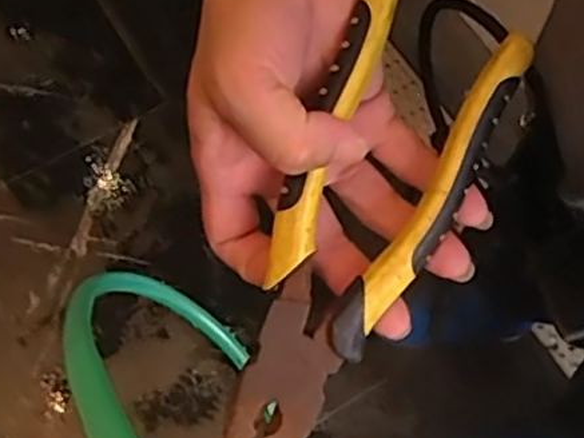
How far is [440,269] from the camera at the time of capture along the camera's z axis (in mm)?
284

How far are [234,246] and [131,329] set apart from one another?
3.164 ft

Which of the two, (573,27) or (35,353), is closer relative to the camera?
(573,27)

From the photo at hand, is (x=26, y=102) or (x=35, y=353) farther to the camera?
(x=26, y=102)

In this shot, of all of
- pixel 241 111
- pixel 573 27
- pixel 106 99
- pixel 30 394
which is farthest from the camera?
pixel 106 99

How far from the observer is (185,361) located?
46.83 inches

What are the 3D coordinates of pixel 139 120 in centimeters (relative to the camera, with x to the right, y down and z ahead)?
(-25.6, -16.6, 137.1)

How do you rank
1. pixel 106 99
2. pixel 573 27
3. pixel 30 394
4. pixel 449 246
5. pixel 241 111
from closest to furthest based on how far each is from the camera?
pixel 573 27 → pixel 241 111 → pixel 449 246 → pixel 30 394 → pixel 106 99

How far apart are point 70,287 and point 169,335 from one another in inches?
6.86

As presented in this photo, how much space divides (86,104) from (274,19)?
123.5cm

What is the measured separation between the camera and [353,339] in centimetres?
28.1

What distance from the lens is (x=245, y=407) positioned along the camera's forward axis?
0.286m

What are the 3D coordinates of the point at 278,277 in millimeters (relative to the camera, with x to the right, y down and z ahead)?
(-4, 21, 279)

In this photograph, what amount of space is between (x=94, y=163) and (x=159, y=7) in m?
0.424

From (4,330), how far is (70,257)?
0.152 metres

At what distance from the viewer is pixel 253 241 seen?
1.000ft

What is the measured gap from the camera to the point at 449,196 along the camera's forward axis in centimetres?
27.7

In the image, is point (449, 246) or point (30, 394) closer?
point (449, 246)

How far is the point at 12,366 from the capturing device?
1.223 m

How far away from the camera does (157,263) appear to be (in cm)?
125.7

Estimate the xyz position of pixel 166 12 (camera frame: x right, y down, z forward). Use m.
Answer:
(-0.248, -0.411, 1.608)

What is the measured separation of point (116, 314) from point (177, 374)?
0.141m

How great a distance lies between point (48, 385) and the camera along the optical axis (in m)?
1.177
